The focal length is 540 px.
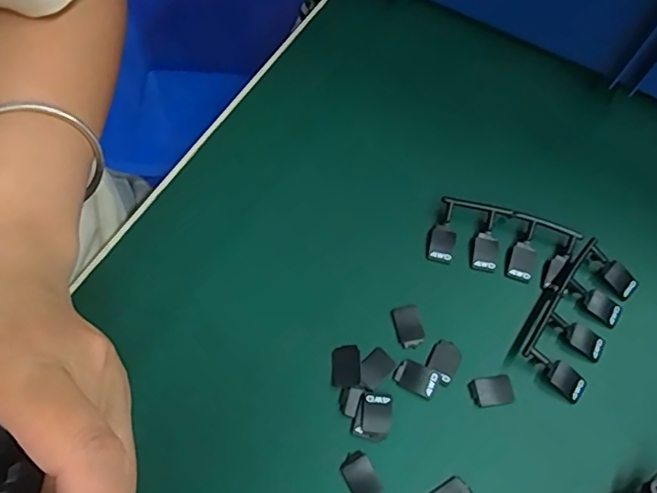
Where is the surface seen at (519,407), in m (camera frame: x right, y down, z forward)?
(0.075, 0.063, 0.212)

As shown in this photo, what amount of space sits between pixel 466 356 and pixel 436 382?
0.056 ft

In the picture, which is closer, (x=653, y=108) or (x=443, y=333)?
(x=443, y=333)

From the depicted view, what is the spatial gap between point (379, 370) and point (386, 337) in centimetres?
1.4

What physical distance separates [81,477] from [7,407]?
26 mm

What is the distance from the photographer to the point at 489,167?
1.039 feet

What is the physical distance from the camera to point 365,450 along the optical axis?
20.1 centimetres

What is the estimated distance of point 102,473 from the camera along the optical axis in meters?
0.127

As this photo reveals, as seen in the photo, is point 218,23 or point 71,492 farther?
point 218,23

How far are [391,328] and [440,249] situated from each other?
0.041 metres

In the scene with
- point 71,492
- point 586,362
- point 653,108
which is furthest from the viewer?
point 653,108

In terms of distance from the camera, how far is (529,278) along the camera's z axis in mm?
234

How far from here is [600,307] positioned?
0.228 meters

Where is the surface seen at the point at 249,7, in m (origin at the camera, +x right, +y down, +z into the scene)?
(-0.148, -0.444, 1.007)

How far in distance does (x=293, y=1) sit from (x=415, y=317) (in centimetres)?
88.9

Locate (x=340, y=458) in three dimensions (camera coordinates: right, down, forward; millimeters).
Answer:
(5, 78, 201)

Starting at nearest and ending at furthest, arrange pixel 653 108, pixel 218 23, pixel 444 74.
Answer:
pixel 653 108 < pixel 444 74 < pixel 218 23

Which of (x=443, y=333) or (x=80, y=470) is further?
(x=443, y=333)

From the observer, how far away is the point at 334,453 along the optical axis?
20.1cm

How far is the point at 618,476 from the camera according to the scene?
20.3cm

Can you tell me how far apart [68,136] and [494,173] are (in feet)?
0.739

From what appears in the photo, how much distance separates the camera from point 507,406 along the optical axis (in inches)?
8.33

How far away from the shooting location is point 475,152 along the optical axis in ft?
1.050
